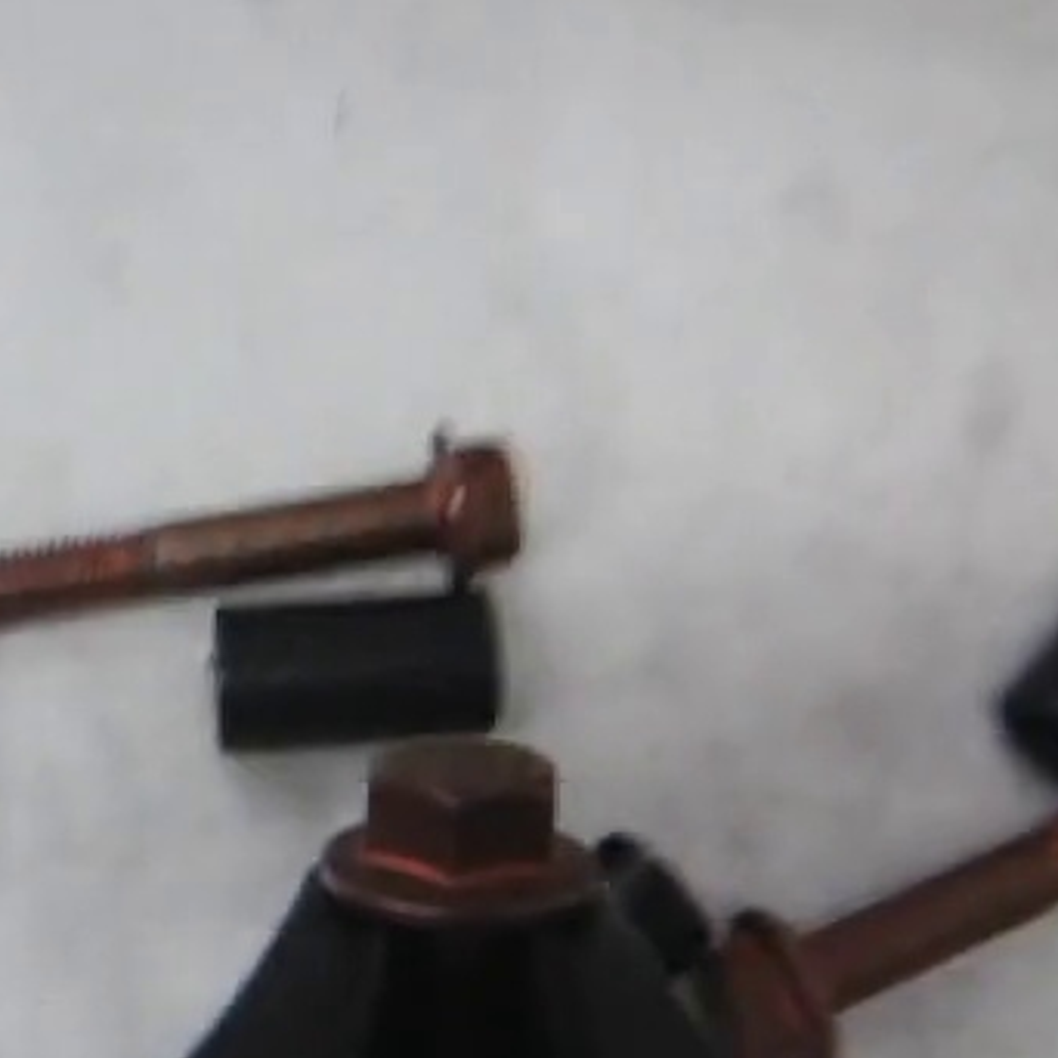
Input: How much does the loose sleeve measure along its longest side, in cm?
Output: 3.0 centimetres
Input: How wide does the hand have to open to take the loose sleeve, in cm?
Output: 1.5 centimetres
Input: nearer the camera? the loose sleeve or the held bolt
Output: the held bolt
